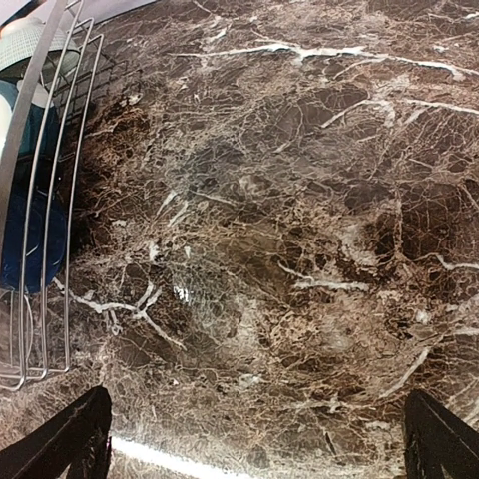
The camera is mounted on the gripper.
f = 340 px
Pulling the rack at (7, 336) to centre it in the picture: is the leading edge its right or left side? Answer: Right
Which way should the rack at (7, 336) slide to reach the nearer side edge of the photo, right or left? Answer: Left
